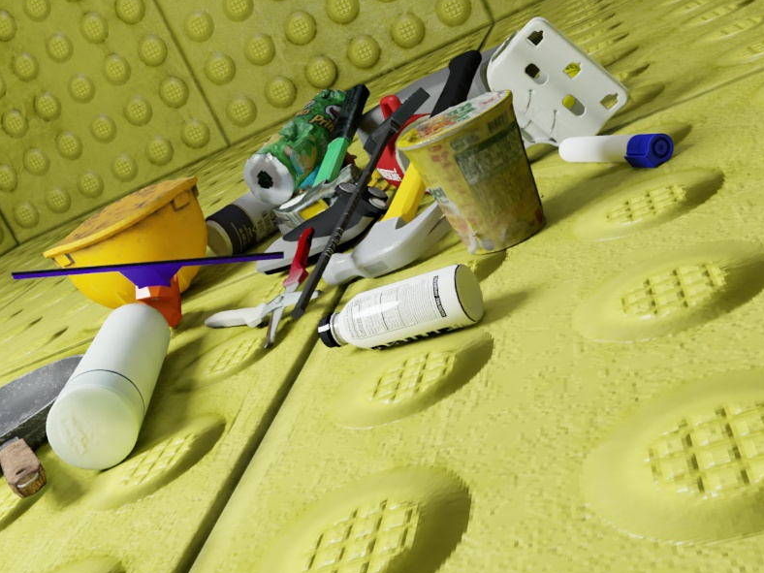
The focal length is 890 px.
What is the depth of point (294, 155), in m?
1.145
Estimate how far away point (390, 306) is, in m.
0.583
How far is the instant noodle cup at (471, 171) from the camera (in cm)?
70.9
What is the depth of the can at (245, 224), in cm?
119.8
